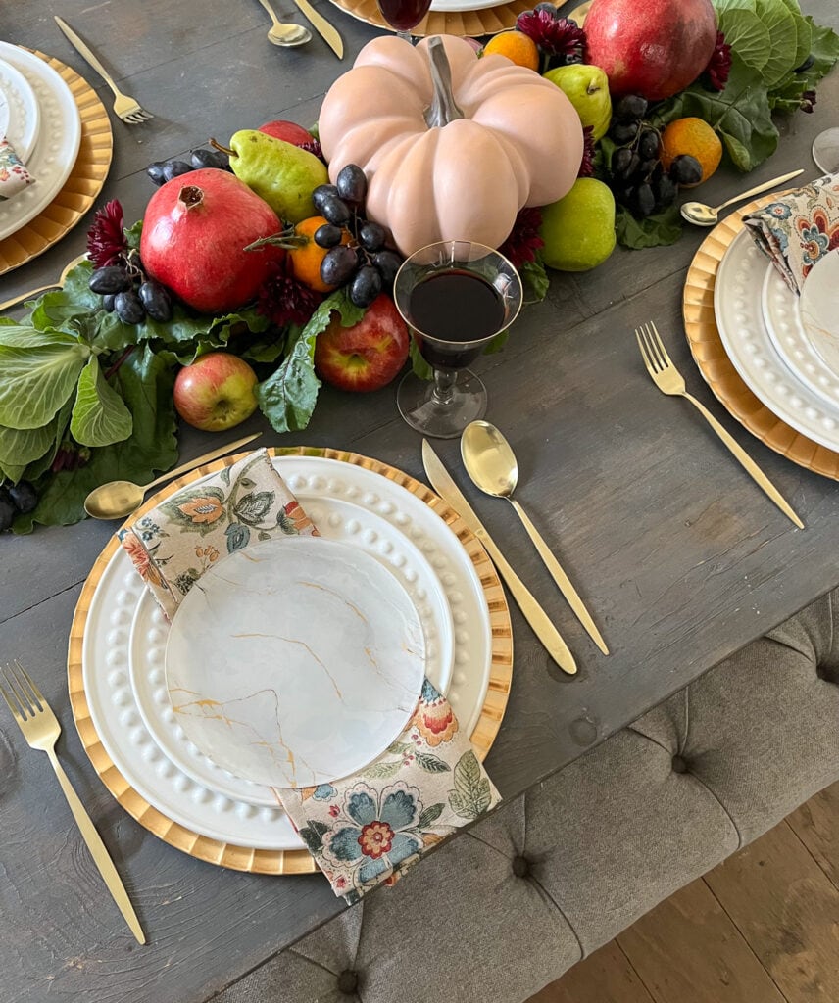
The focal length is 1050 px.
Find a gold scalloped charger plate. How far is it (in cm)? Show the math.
Position in the image: (278, 855)
Edge pixels: (100, 778), (486, 554)
Size in pixels = √((486 − 100)² + (778 − 554)²) = 446 px
Actual size ≈ 31.9 cm
Distance from the camera = focal length × actual size ÷ size in pixels = 1050 × 31.9 ÷ 446 = 75.1 cm
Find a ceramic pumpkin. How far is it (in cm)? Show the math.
Position in the image: (449, 139)
Edge pixels: (320, 112), (577, 167)
Size in pixels = √((577 − 320)² + (167 − 112)²) = 263 px
Actual size ≈ 21.0 cm
Distance from the camera = focal length × actual size ÷ size in pixels = 1050 × 21.0 ÷ 263 = 83.8 cm
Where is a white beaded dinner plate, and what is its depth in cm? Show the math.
Position in the image: (125, 708)
Edge pixels: (108, 756), (457, 540)
Size in pixels = √((457 − 108)² + (756 − 540)²) = 410 px
Actual size ≈ 29.9 cm
Distance from the camera = focal length × actual size ÷ size in pixels = 1050 × 29.9 ÷ 410 = 76.6 cm
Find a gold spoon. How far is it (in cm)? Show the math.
Position in the image: (503, 484)
Edge pixels: (468, 425), (607, 654)
Size in pixels = √((607 − 468)² + (654 − 425)²) = 268 px
Actual size ≈ 22.1 cm
Distance from the camera = focal length × actual size ÷ size in pixels = 1050 × 22.1 ÷ 268 = 86.6 cm
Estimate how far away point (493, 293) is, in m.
0.819
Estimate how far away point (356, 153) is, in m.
0.835
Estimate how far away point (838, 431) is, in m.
0.859
